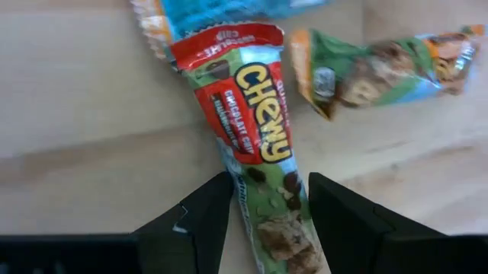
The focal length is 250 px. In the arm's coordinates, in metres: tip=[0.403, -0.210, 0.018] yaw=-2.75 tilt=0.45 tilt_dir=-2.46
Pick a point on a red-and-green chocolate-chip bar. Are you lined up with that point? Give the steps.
Red-and-green chocolate-chip bar: at (255, 144)
Where the gripper would land: (268, 182)
Error right in the image: about -0.015 m
Error up in the image: about 0.022 m
Image right, in the arm's axes = (cos(yaw), sin(yaw)) = (cos(-2.75), sin(-2.75)) = (-0.924, -0.382)
Image up, in the arm's axes = (-sin(yaw), cos(yaw)) = (0.382, -0.924)
Move = error right * image right + error up * image up = -0.015 * (-0.924, -0.382) + 0.022 * (0.382, -0.924) = (0.022, -0.015) m
New position = tip + move = (0.403, -0.210) + (0.022, -0.015) = (0.425, -0.225) m
Distance to move = sqrt(0.022^2 + (-0.015)^2) = 0.027 m
Lined up (within 0.02 m)? 0.027 >= 0.02, so no
